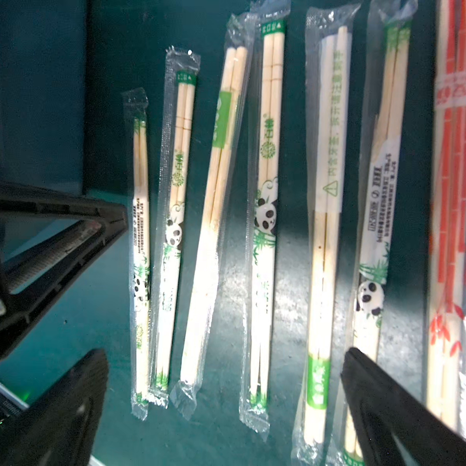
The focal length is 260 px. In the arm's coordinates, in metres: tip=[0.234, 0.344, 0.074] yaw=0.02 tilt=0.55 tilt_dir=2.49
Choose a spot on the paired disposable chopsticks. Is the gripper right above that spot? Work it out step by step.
Paired disposable chopsticks: pixel (266, 201)
Where the gripper would land: (266, 306)
Error right in the image ≈ -0.002 m
Error up in the image ≈ 0.056 m
Image right, in the arm's axes = (cos(yaw), sin(yaw)) = (cos(0.02), sin(0.02)) = (1.000, 0.020)
Image up, in the arm's axes = (-sin(yaw), cos(yaw)) = (-0.020, 1.000)
Move = error right × image right + error up × image up = -0.002 × (1.000, 0.020) + 0.056 × (-0.020, 1.000) = (-0.003, 0.056) m
Target = tip + move = (0.234, 0.344) + (-0.003, 0.056) = (0.231, 0.400) m
Distance to move = √((-0.003)² + 0.056²) = 0.056 m
Lined up (within 0.02 m)? 0.056 ≥ 0.02, so no
